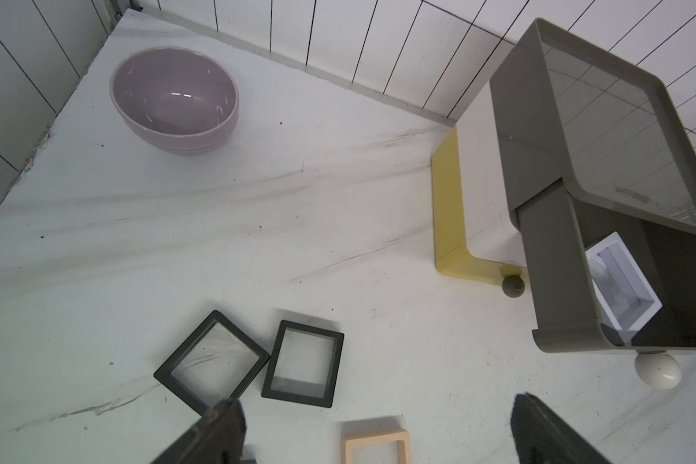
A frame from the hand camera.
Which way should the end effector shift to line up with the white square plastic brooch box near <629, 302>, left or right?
Right.

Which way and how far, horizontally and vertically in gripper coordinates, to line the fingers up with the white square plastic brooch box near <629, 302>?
25.4 cm to the right and 9.3 cm down.

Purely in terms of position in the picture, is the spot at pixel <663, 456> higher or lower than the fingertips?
Lower.

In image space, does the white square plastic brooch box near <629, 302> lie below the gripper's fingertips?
No.

